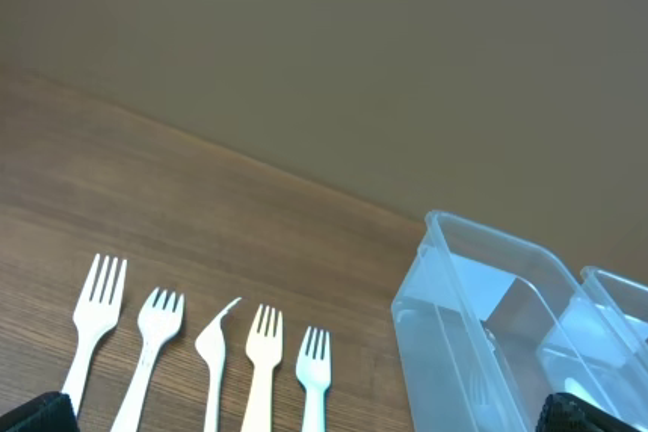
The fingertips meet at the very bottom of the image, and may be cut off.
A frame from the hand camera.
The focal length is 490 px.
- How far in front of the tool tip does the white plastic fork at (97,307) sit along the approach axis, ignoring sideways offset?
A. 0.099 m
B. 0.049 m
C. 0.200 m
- C
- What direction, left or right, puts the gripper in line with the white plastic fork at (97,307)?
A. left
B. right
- A
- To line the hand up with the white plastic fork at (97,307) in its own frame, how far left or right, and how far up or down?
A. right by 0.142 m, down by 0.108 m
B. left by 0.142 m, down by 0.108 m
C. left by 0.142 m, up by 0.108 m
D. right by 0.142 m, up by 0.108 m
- B
